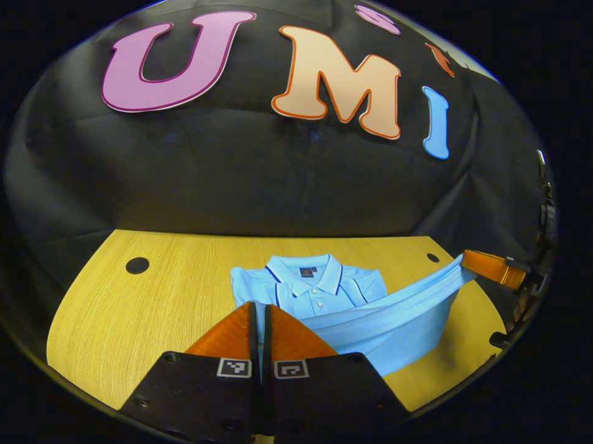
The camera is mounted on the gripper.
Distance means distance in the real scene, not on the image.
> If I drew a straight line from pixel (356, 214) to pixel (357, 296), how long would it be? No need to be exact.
About 252mm, straight-line.
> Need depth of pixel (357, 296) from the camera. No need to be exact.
Close to 325mm.
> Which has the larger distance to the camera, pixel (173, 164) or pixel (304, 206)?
I think pixel (304, 206).
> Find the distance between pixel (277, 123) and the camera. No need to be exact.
It's about 314mm away.
